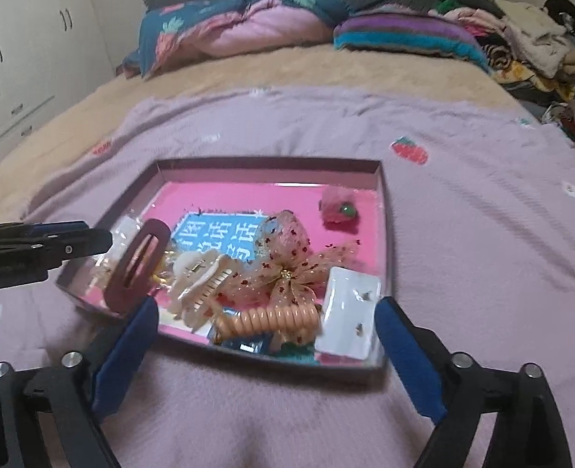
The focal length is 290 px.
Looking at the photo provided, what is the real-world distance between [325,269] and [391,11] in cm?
118.4

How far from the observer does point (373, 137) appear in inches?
15.66

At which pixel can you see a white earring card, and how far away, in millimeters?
[349, 313], 196 millimeters

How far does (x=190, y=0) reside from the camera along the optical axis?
1.49m

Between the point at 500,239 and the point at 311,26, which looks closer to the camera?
the point at 500,239

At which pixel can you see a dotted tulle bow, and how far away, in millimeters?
[293, 270], 228 millimeters

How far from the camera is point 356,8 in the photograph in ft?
4.51

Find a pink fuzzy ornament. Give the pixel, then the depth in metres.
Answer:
(340,209), 0.271 metres

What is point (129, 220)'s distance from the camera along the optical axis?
30.7cm

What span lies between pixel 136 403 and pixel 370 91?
64.8 cm

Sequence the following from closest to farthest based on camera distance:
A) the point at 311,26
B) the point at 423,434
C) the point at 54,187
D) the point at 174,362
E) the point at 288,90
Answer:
the point at 423,434 < the point at 174,362 < the point at 54,187 < the point at 288,90 < the point at 311,26

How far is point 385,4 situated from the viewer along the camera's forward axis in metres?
1.31

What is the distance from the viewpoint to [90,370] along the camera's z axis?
0.06 meters

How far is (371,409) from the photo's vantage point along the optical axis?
0.535ft

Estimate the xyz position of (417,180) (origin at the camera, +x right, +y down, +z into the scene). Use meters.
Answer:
(0.157, -0.062, 0.318)

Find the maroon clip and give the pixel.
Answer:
[138, 263]

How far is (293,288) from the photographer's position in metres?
0.21

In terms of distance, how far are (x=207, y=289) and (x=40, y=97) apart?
99.45 inches

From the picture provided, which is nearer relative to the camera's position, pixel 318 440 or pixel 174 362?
pixel 318 440

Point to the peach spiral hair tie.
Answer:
[269, 321]

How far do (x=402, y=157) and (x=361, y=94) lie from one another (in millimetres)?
249

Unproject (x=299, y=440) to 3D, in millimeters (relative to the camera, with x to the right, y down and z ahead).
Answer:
(10, 135, 154)
